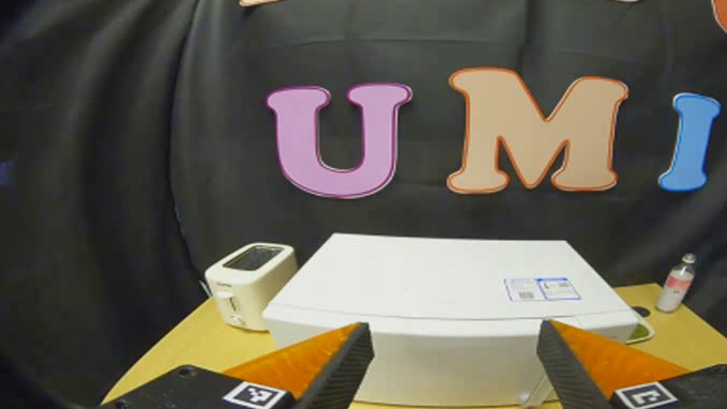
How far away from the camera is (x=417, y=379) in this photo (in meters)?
0.37

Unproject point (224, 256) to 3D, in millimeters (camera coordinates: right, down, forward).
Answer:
(-364, 147, 820)

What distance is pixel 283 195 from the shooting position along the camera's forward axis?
0.76 metres

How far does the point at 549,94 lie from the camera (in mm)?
560

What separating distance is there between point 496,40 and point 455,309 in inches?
22.03

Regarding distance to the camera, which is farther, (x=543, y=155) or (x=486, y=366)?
(x=543, y=155)

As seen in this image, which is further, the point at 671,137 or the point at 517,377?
the point at 671,137

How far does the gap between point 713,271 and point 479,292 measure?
0.70 metres

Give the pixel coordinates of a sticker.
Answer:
(541, 289)

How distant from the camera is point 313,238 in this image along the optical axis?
30.06 inches

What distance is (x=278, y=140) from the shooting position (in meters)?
0.72

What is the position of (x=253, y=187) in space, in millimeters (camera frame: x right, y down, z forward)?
(-259, -41, 765)

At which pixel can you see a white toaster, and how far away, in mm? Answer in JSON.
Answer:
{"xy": [250, 284], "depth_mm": 603}

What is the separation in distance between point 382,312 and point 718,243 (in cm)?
79.8

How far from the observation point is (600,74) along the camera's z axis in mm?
514

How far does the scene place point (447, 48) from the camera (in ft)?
1.93

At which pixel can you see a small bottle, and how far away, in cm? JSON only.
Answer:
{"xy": [676, 284], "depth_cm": 48.0}

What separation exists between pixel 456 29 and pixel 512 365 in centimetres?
65.6

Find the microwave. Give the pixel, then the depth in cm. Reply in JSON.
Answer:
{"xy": [439, 305], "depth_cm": 37.5}

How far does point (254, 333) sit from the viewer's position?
649 mm
